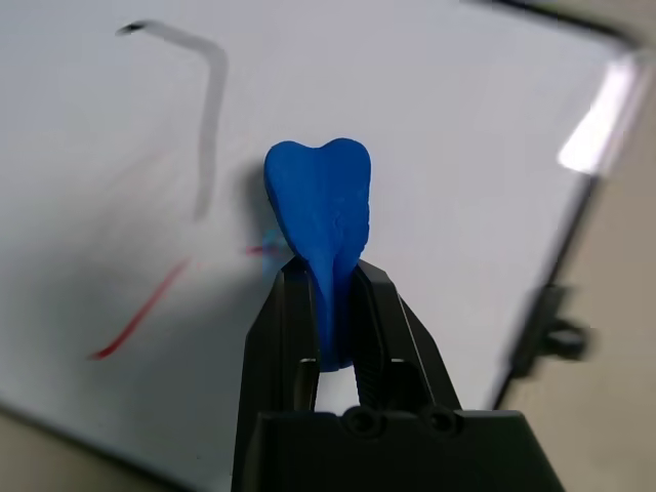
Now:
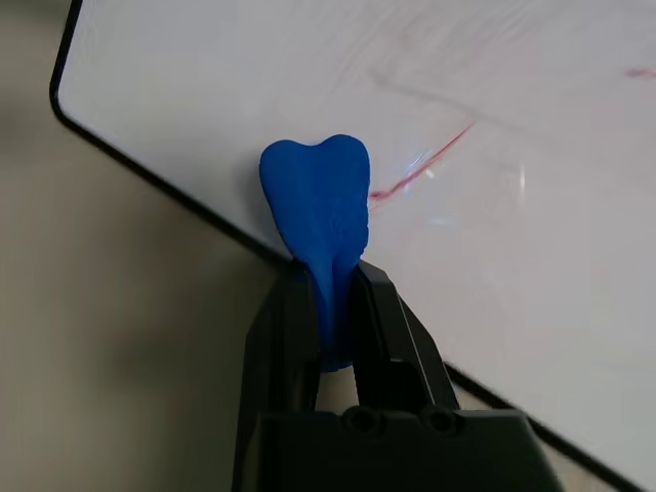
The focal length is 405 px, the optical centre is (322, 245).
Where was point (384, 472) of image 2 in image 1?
on the gripper
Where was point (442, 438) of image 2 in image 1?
on the gripper
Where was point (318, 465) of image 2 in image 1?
on the gripper
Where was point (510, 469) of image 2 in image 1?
on the gripper
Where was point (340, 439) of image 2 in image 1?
on the gripper
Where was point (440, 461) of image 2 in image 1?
on the gripper
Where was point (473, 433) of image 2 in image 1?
on the gripper
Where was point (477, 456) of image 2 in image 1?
on the gripper
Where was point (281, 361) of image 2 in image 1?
on the gripper
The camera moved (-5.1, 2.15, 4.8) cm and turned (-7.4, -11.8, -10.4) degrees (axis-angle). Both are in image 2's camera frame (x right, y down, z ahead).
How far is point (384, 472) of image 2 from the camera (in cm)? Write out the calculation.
Match in image 1: it moves with the camera, so can't triangulate
Depth by eye ≈ 5.6 cm
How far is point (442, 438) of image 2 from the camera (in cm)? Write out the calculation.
Match in image 1: it moves with the camera, so can't triangulate
Depth by eye ≈ 6.1 cm
